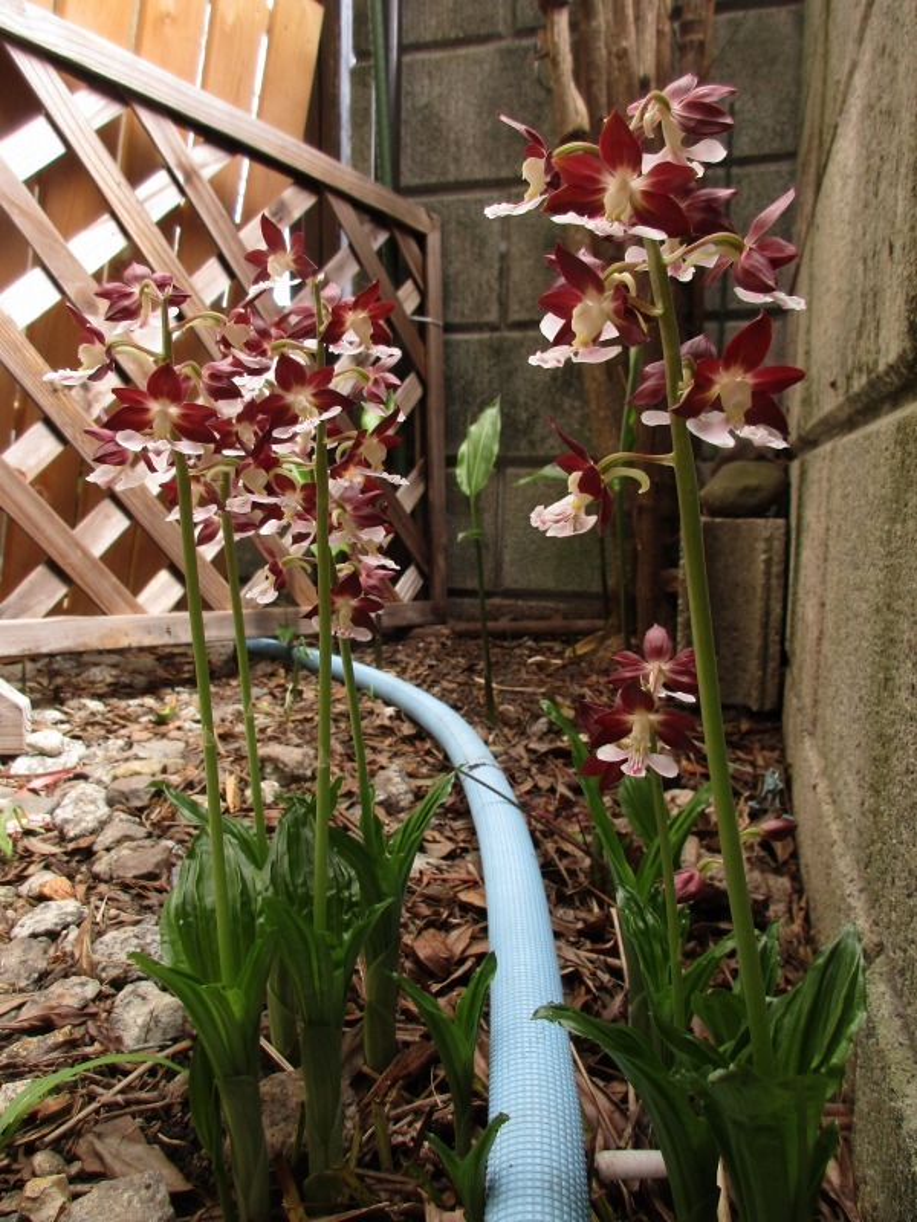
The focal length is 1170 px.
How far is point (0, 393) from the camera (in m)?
1.18
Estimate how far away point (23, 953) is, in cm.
73.3
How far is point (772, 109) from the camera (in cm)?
137.5
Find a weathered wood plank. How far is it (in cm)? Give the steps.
Position in the image: (107, 177)
Edge pixels: (16, 49), (217, 352)
Apparent size = √((217 - 16)² + (352 - 49)²) = 364 px
Actual size ≈ 35.1 cm
Distance = focal length × actual size / apparent size = 1170 × 35.1 / 364 = 112.8 cm
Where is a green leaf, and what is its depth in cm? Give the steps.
Position in the image: (202, 909)
Edge pixels: (193, 975), (230, 837)
Apparent size = √((230 - 193)² + (975 - 837)²) = 143 px
Actual size ≈ 7.3 cm
Distance = focal length × actual size / apparent size = 1170 × 7.3 / 143 = 59.7 cm
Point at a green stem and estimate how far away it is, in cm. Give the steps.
Position in the image: (708, 682)
Edge pixels: (653, 242), (763, 1073)
Apparent size = √((763 - 653)² + (1073 - 242)²) = 838 px
Actual size ≈ 34.6 cm
Distance = focal length × actual size / apparent size = 1170 × 34.6 / 838 = 48.3 cm
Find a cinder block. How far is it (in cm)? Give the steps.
Position in the image: (745, 607)
Edge pixels: (742, 518), (754, 712)
Apparent size = √((754 - 742)² + (712 - 518)²) = 194 px
Actual size ≈ 18.0 cm
Distance = focal length × actual size / apparent size = 1170 × 18.0 / 194 = 108.6 cm
